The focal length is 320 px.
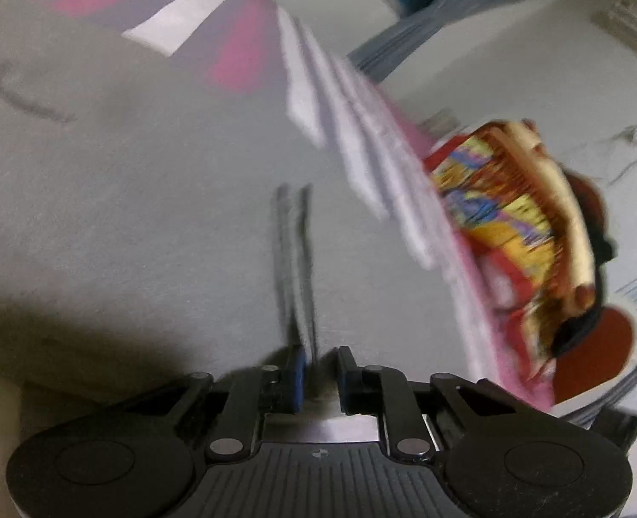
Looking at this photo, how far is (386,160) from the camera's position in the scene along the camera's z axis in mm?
508

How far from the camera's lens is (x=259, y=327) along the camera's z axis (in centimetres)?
14.4

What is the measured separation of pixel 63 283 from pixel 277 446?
0.096m

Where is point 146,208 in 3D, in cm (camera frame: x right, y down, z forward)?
(-8.0, -2.5, 13.3)

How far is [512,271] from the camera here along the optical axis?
26.09 inches

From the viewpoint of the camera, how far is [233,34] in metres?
0.321

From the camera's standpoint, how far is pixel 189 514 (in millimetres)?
39

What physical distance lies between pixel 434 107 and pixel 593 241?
1479mm

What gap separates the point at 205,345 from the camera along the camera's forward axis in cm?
12.3

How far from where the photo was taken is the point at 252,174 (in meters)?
0.196

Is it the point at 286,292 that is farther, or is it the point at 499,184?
the point at 499,184

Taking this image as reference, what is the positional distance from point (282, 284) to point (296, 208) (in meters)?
0.064

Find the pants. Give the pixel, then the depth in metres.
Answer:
[149,205], 0.135 metres

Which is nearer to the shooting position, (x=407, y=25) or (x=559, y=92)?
(x=559, y=92)

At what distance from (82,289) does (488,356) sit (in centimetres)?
54.1

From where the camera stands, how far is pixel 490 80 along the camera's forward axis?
59.98 inches

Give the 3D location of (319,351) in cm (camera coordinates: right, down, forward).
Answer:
(0.1, 4.6, 15.7)

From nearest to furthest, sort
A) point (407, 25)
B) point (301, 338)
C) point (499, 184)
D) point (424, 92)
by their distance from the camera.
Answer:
point (301, 338)
point (499, 184)
point (407, 25)
point (424, 92)
